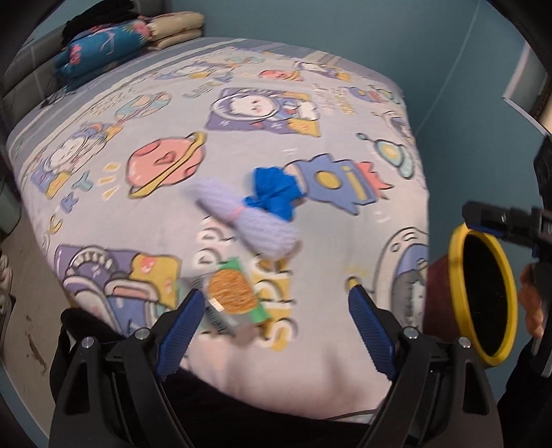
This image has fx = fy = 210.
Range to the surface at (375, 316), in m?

0.084 metres

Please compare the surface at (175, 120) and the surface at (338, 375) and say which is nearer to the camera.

the surface at (338, 375)

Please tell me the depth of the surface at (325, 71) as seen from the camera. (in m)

0.721 metres

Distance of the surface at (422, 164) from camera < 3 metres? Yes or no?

yes

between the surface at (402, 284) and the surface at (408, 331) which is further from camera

the surface at (402, 284)

